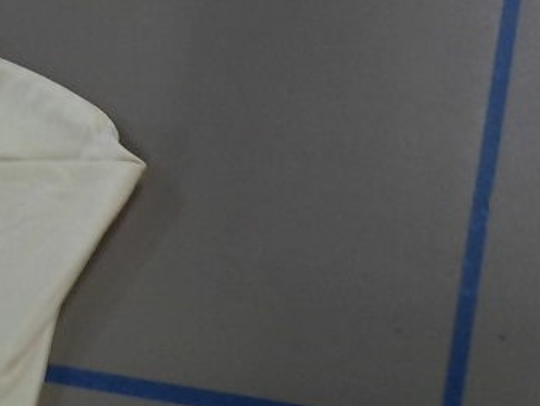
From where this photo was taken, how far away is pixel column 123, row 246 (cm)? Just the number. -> 42.1
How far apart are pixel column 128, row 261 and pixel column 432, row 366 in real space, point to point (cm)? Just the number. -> 17.5
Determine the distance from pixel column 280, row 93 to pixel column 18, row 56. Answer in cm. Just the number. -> 16.1
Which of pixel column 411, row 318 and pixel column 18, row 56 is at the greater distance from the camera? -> pixel column 18, row 56
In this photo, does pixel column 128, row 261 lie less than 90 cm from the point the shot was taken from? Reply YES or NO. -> YES
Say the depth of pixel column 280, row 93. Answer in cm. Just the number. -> 43.8
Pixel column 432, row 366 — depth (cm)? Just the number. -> 37.6
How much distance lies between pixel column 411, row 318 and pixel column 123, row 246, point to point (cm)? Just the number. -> 16.4
